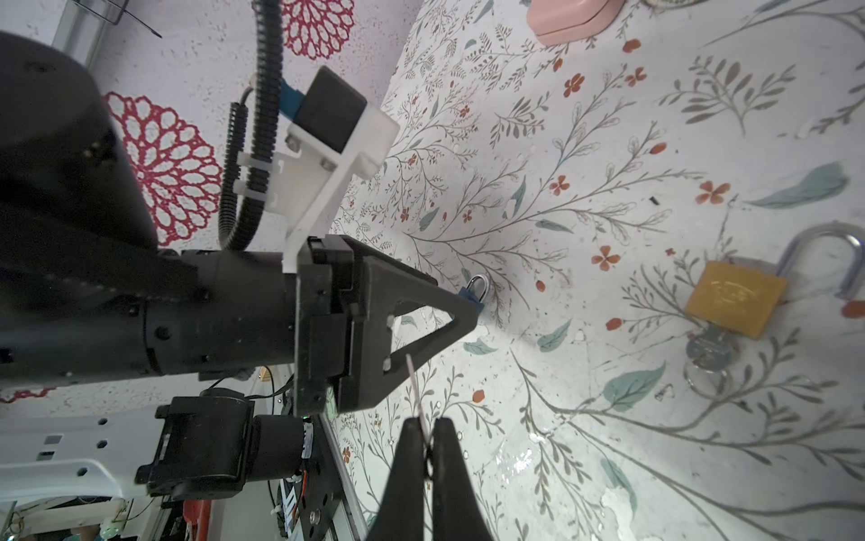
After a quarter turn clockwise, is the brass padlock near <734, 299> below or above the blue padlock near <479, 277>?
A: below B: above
A
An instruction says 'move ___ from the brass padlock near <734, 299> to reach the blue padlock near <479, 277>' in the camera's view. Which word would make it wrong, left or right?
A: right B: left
A
